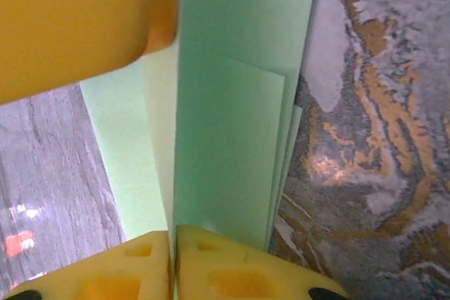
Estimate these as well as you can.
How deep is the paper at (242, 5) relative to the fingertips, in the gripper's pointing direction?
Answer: 0.9 centimeters
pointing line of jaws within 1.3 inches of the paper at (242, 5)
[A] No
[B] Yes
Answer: A
